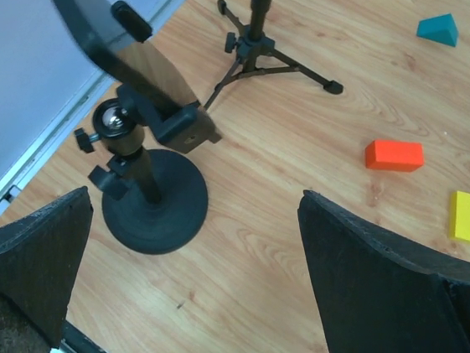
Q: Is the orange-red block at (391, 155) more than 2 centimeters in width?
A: Yes
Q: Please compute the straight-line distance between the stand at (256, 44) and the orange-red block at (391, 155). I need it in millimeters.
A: Somewhere around 182 millimeters.
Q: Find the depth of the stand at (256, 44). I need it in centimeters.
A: I'd estimate 36.9 centimeters.
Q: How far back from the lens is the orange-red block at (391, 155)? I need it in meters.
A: Roughly 0.377 meters from the viewpoint.
